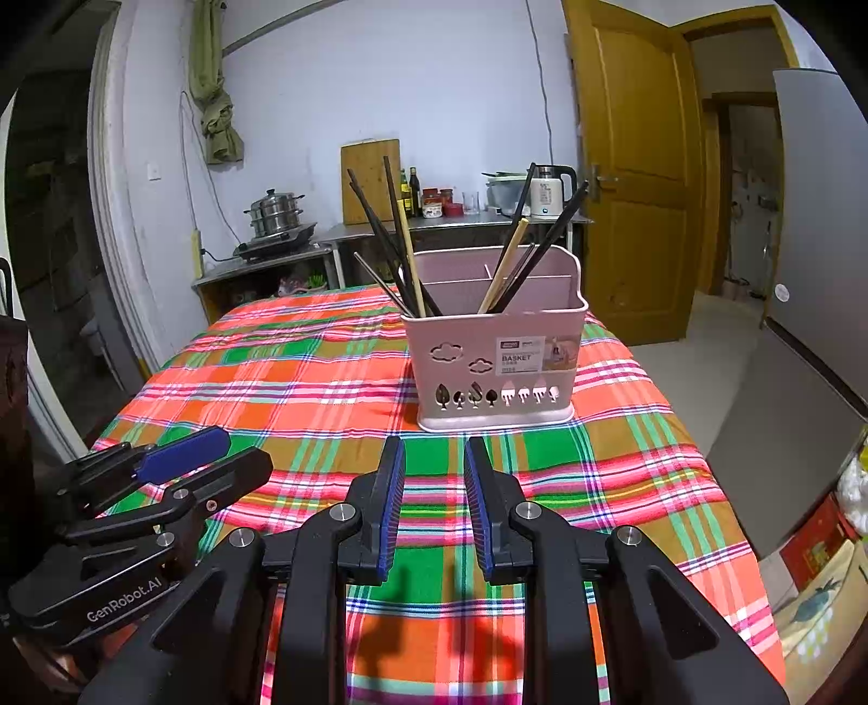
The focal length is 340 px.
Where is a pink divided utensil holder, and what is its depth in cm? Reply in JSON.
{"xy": [486, 370], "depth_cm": 26.3}
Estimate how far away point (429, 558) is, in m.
0.189
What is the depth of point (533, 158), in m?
1.458
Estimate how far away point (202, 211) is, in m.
1.237
